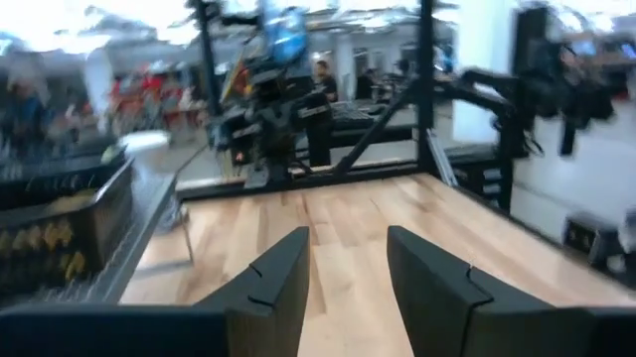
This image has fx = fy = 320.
- offset to the black lattice basket at (61,238), gripper frame (cm): left by 17.3, down by 4.6, forward by 7.8
